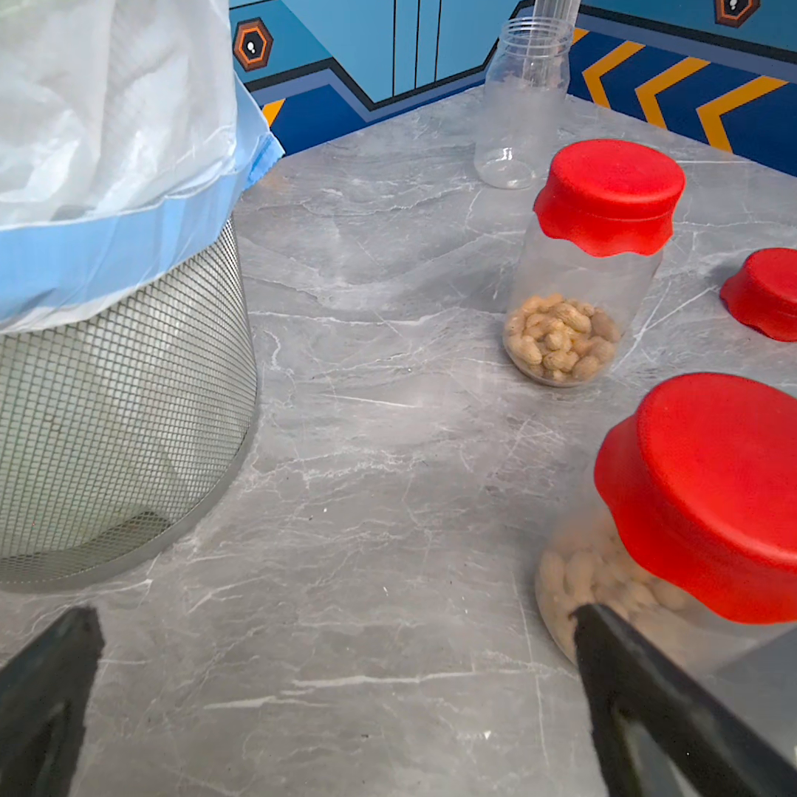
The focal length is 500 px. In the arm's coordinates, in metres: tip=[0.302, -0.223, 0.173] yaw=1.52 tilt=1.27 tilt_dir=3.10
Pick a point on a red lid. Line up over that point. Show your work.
Red lid: at (742, 493)
Where the gripper would land: (352, 777)
Error right in the image ≈ 0.117 m
Error up in the image ≈ 0.043 m
Image right, in the arm's axes = (cos(yaw), sin(yaw)) = (cos(1.52), sin(1.52)) = (0.051, 0.999)
Image up, in the arm's axes = (-sin(yaw), cos(yaw)) = (-0.999, 0.051)
Move = error right · image right + error up · image up = 0.117 · (0.051, 0.999) + 0.043 · (-0.999, 0.051) = (-0.037, 0.119) m
Goal = tip + move = (0.302, -0.223) + (-0.037, 0.119) = (0.265, -0.104) m
Distance to move = √((-0.037)² + 0.119²) = 0.125 m
Lined up before moving (within 0.02 m)? 0.125 ≥ 0.02, so no
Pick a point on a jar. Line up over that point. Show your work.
Jar: at (604, 207)
Where the gripper would land: (352, 777)
Error right in the image ≈ 0.133 m
Error up in the image ≈ 0.193 m
Image right, in the arm's axes = (cos(yaw), sin(yaw)) = (cos(1.52), sin(1.52)) = (0.051, 0.999)
Image up, in the arm's axes = (-sin(yaw), cos(yaw)) = (-0.999, 0.051)
Move = error right · image right + error up · image up = 0.133 · (0.051, 0.999) + 0.193 · (-0.999, 0.051) = (-0.186, 0.143) m
Goal = tip + move = (0.302, -0.223) + (-0.186, 0.143) = (0.116, -0.080) m
Distance to move = √((-0.186)² + 0.143²) = 0.235 m
Lined up before moving (within 0.02 m)? 0.235 ≥ 0.02, so no
